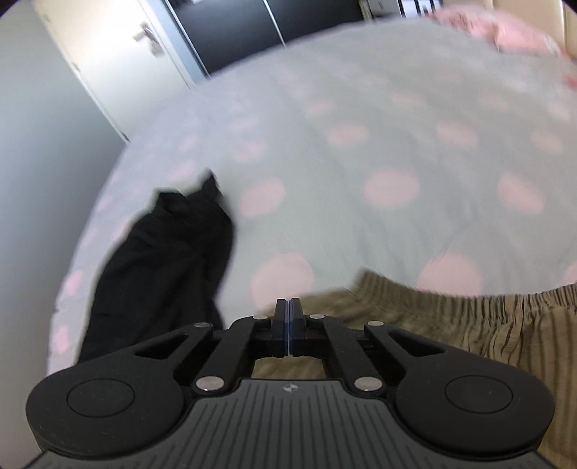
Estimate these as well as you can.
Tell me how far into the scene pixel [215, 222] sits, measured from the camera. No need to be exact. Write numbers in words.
Three hundred seventy millimetres
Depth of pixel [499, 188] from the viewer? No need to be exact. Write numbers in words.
Two hundred sixty-nine millimetres
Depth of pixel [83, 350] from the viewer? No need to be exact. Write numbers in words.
Three hundred eighteen millimetres
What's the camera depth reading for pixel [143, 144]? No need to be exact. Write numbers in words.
Eight hundred sixty millimetres
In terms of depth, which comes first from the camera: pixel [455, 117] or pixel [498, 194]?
Pixel [498, 194]
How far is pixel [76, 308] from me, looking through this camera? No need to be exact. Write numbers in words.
Four hundred eighteen millimetres
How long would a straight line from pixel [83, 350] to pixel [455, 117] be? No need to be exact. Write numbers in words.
Seven hundred fifty-six millimetres
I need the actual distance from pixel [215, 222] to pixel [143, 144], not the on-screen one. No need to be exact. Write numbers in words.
Seven hundred forty-two millimetres
